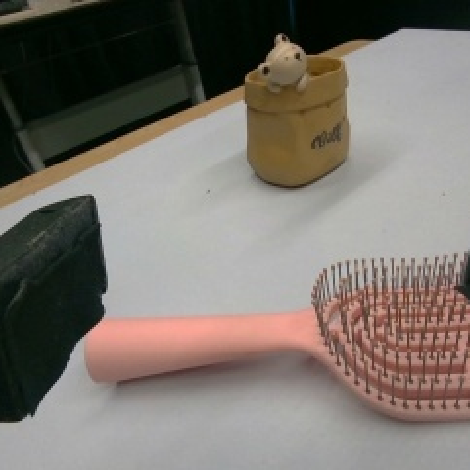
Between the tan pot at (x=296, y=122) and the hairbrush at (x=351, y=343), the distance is 0.171 meters.
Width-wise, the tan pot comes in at 0.074 meters.
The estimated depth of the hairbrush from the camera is 0.181 meters.
